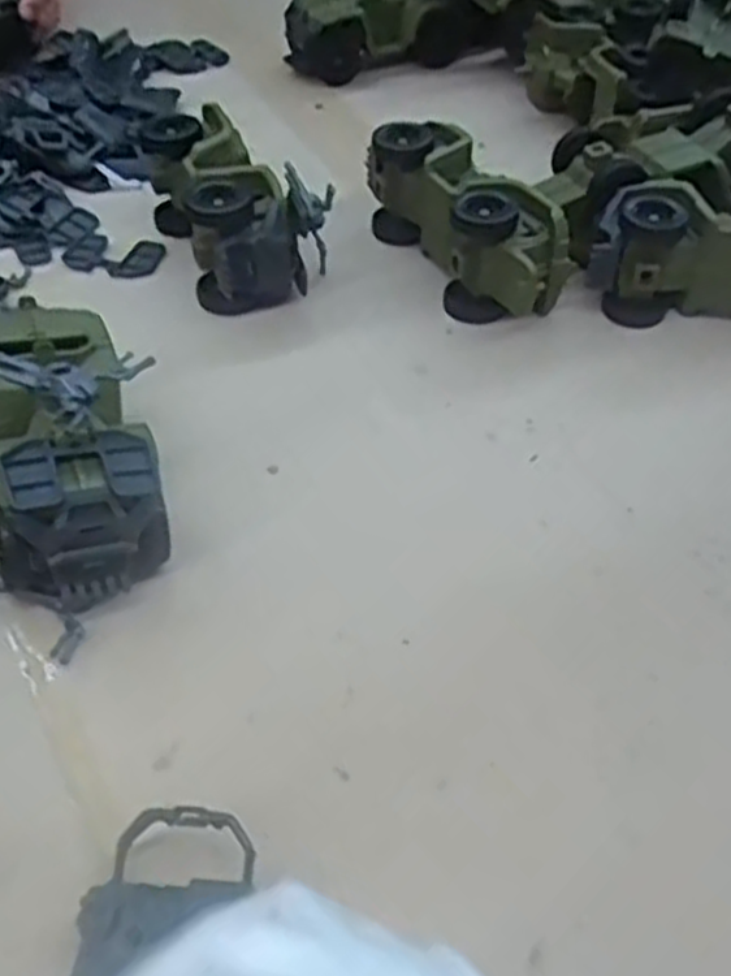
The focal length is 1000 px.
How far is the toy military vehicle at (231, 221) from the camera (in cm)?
71.8
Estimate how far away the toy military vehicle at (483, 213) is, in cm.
71.2
